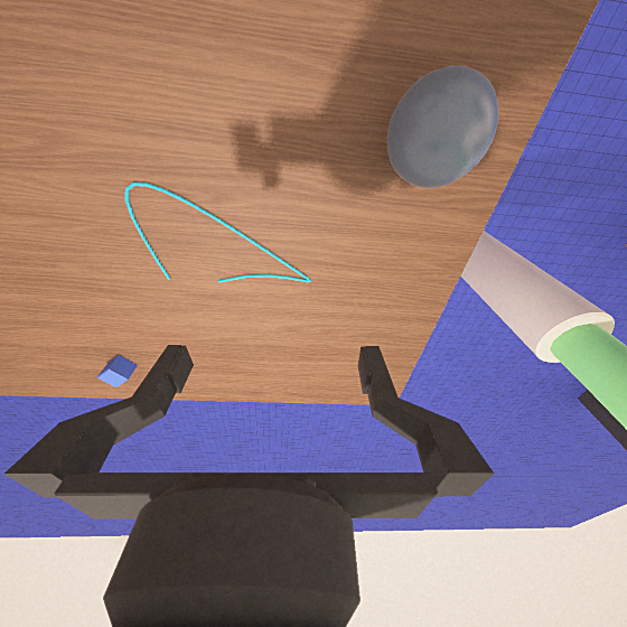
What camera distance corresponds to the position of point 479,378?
5.397 feet

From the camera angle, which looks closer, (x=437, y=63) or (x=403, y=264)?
(x=437, y=63)

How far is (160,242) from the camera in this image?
0.861ft

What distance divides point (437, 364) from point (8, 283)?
167.7 cm

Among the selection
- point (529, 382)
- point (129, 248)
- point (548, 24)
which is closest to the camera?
point (548, 24)

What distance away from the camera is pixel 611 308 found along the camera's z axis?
4.353ft

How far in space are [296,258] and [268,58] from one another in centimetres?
15.3

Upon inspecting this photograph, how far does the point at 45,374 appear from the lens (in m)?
0.375

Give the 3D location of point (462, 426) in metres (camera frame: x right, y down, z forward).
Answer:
(1.135, 0.854, 1.996)

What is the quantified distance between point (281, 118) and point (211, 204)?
94 millimetres

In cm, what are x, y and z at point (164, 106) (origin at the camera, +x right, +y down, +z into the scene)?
(-11.3, -15.6, 19.8)

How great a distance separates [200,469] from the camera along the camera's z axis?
2.297 metres

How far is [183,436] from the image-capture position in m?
1.939

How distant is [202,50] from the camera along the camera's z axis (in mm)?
181

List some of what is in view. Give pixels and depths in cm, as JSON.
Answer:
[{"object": "ball", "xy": [442, 127], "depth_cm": 15.6}, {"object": "cube", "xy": [118, 371], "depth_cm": 34.4}]

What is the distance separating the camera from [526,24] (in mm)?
178

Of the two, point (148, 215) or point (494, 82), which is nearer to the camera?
point (494, 82)

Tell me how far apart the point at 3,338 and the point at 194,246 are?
0.295m
